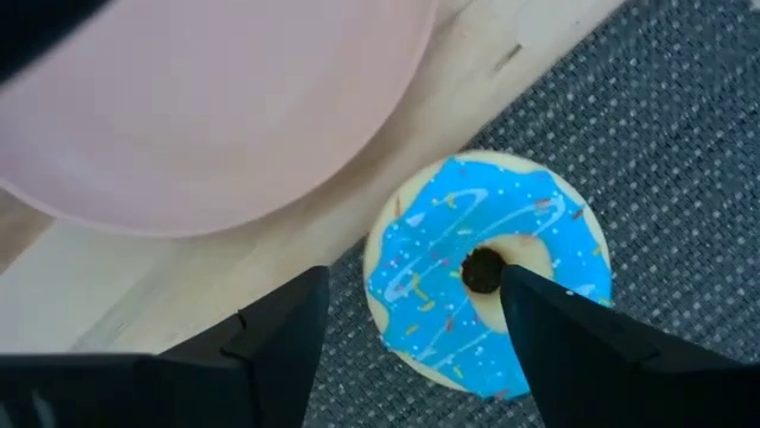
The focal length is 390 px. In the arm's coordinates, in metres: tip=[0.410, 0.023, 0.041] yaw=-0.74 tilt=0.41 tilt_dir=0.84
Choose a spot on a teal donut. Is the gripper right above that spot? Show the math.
Teal donut: at (487, 283)
Where the gripper would land: (414, 280)
Gap right in the image ≈ 0.024 m
Gap up in the image ≈ -0.001 m
Image right, in the arm's axes = (cos(yaw), sin(yaw)) = (cos(-0.74), sin(-0.74)) = (0.738, -0.674)
Image up, in the arm's axes = (-sin(yaw), cos(yaw)) = (0.674, 0.738)
Move = gap right * image right + gap up * image up = 0.024 * (0.738, -0.674) + (-0.001) * (0.674, 0.738) = (0.017, -0.017) m
Target = tip + move = (0.410, 0.023) + (0.017, -0.017) = (0.427, 0.006) m
Length of the move = sqrt(0.017^2 + (-0.017)^2) = 0.024 m
Lined up (within 0.02 m)? 0.024 >= 0.02, so no
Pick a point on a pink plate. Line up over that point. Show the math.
Pink plate: at (214, 107)
Where the gripper would land: (414, 280)
Gap right in the image ≈ -0.076 m
Gap up in the image ≈ 0.064 m
Image right, in the arm's axes = (cos(yaw), sin(yaw)) = (cos(-0.74), sin(-0.74)) = (0.738, -0.674)
Image up, in the arm's axes = (-sin(yaw), cos(yaw)) = (0.674, 0.738)
Move = gap right * image right + gap up * image up = -0.076 * (0.738, -0.674) + 0.064 * (0.674, 0.738) = (-0.013, 0.098) m
Target = tip + move = (0.410, 0.023) + (-0.013, 0.098) = (0.397, 0.121) m
Length of the move = sqrt((-0.013)^2 + 0.098^2) = 0.099 m
Lined up already (within 0.02 m)? 0.099 >= 0.02, so no
